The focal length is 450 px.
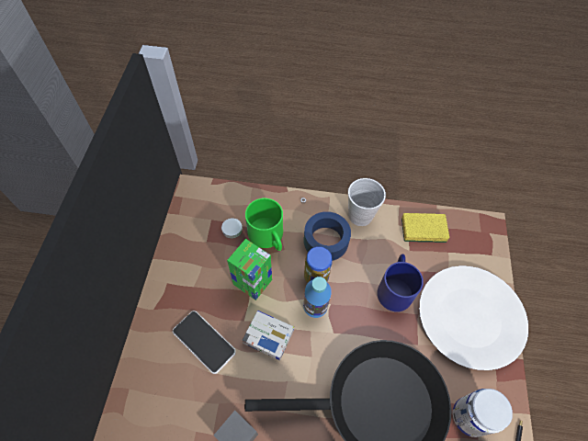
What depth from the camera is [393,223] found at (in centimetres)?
114.0

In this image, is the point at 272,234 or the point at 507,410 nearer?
the point at 507,410

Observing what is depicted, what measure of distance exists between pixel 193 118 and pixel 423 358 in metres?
1.745

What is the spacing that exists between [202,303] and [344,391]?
36.8 centimetres

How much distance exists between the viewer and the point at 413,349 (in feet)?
3.062

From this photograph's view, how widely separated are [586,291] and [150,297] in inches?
67.97

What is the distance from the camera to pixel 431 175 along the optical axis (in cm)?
210.8

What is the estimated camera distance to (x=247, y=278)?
940mm

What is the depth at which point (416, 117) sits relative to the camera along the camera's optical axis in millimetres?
2295

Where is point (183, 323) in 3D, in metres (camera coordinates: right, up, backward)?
(-0.246, -0.230, -0.990)

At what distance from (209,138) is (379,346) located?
154.1cm

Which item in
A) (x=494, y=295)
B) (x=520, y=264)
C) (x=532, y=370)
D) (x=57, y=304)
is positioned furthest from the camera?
(x=520, y=264)

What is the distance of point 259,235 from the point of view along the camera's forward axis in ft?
3.428

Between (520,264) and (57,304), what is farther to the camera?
(520,264)

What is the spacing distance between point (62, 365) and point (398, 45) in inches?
96.01

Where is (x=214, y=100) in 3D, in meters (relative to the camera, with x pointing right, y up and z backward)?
(-0.415, 0.627, -2.328)

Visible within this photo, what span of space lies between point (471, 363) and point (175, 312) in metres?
0.656

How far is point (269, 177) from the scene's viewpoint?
2083 mm

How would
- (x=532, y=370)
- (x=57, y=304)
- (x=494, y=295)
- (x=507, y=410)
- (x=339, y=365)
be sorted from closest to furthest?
(x=57, y=304) < (x=507, y=410) < (x=339, y=365) < (x=494, y=295) < (x=532, y=370)

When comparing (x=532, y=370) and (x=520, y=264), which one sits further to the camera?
(x=520, y=264)

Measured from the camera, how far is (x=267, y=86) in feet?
7.830

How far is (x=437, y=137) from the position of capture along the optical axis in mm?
2228

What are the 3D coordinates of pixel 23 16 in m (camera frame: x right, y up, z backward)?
(-0.750, 0.564, -1.235)
